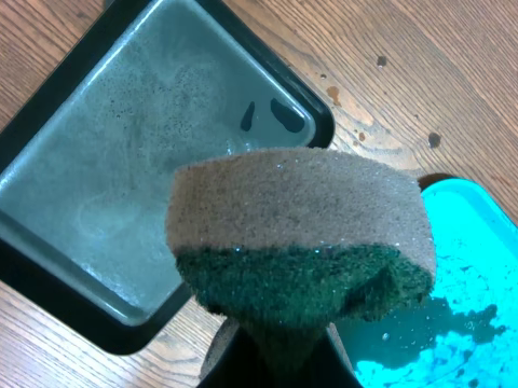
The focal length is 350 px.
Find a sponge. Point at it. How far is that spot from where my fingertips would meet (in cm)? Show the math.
Where the fingertips would meet: at (275, 319), depth ≈ 9.5 cm
Sponge: at (301, 244), depth ≈ 6.3 cm
Ahead = object depth − fingertip depth = 6.3 − 9.5 = -3.2 cm
Right of the fingertips ≈ 0.5 cm
Down from the fingertips ≈ -2.5 cm
Straight-line distance = √(ahead² + right² + down²) = √((-3.2)² + 0.5² + (-2.5)²) = 4.1 cm
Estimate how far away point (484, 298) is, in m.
0.369
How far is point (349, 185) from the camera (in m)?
0.071
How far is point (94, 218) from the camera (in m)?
0.300
